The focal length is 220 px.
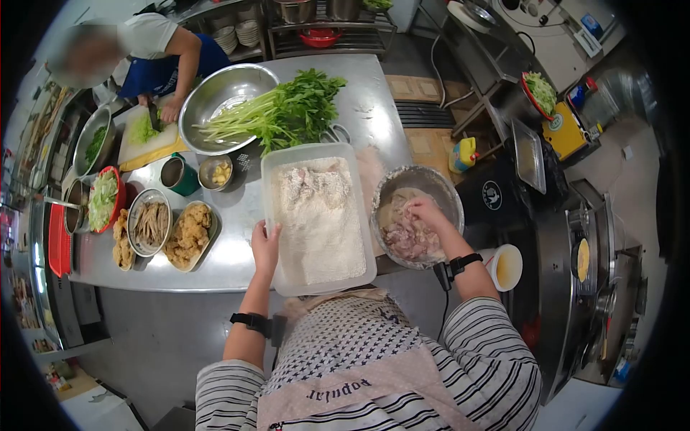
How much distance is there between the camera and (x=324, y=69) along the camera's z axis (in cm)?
75.2

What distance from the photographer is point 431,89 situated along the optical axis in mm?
1686

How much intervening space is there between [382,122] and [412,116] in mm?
1168

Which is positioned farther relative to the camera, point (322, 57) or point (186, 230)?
point (322, 57)

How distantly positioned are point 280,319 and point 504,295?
1842 millimetres

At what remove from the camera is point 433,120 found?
65.39 inches

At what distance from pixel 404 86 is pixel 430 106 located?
288mm

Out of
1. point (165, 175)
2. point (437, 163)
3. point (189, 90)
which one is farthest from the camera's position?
point (437, 163)

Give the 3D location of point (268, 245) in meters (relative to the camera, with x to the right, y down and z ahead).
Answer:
(-0.147, 0.083, 0.465)

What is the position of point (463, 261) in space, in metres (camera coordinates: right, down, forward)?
(0.273, 0.115, 0.412)

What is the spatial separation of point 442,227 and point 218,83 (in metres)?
0.794

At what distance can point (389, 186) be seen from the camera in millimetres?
616

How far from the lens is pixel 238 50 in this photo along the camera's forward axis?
1523 mm

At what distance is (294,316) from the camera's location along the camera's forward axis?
1.501 ft

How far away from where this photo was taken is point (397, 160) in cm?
68.7

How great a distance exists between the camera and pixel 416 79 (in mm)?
1689

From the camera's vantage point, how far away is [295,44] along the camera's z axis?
1.622m

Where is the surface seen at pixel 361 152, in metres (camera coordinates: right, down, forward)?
(0.079, -0.174, 0.687)

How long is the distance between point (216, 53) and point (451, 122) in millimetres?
1842

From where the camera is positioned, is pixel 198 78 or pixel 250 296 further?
pixel 198 78

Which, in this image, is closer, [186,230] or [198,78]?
[186,230]

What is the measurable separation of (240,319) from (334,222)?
343 millimetres

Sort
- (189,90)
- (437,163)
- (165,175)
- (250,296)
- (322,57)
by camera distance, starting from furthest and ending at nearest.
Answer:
(437,163) → (322,57) → (189,90) → (165,175) → (250,296)
